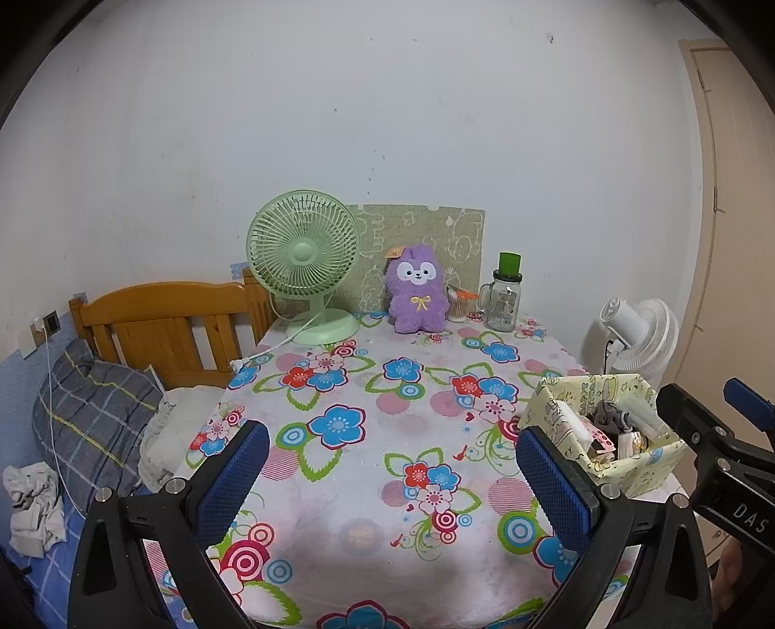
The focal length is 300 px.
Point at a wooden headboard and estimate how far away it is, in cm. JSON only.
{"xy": [149, 317], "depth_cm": 71.8}
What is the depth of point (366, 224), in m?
0.71
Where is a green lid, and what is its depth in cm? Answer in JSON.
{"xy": [509, 261], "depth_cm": 63.0}
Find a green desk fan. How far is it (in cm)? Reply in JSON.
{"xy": [302, 236], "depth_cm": 49.5}
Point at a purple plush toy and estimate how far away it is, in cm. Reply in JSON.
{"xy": [412, 278], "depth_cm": 67.2}
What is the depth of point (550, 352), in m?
0.60
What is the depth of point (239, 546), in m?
0.23
